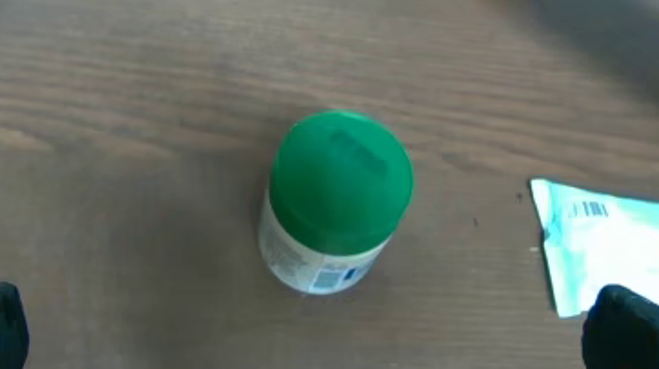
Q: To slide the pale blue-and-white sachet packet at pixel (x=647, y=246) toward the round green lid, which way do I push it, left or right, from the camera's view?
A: left
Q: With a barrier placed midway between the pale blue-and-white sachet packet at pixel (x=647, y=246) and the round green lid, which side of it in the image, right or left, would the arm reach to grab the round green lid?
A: left
